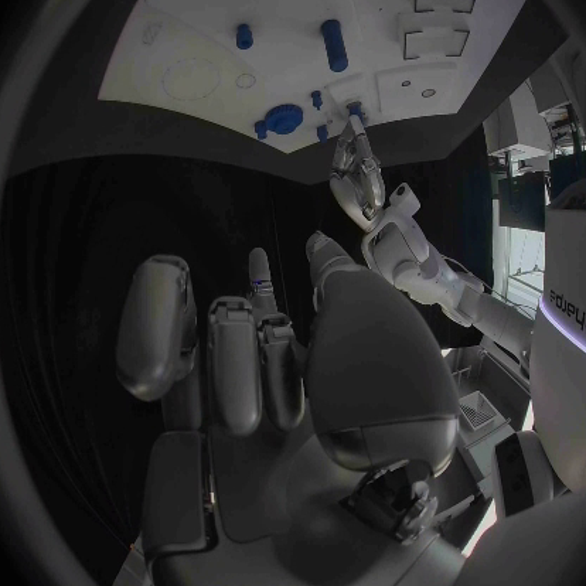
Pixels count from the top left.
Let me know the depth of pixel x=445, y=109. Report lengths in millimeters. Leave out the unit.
214
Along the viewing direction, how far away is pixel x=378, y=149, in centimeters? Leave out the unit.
45.8
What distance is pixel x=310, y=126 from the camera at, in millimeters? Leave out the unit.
307
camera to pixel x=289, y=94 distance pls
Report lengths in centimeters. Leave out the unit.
20.6
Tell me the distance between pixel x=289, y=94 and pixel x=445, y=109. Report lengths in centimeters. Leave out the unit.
28.9
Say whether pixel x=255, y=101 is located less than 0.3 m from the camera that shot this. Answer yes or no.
yes
